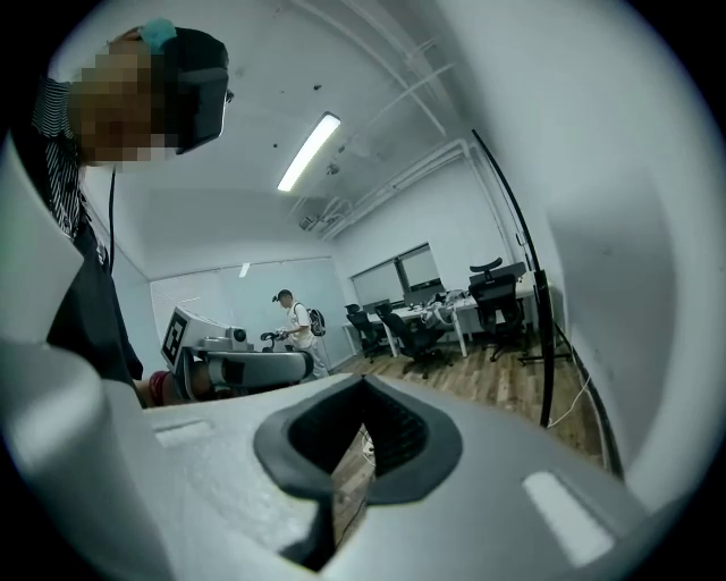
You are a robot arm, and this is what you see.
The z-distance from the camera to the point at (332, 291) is 394 centimetres.
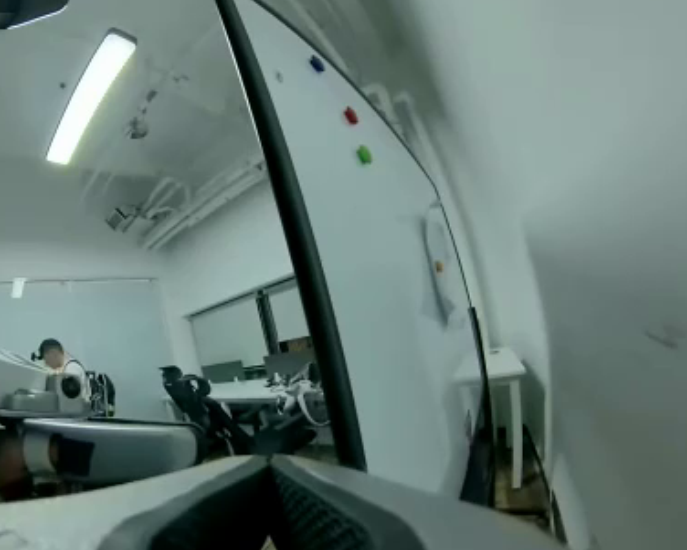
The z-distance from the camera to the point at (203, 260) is 328 centimetres.
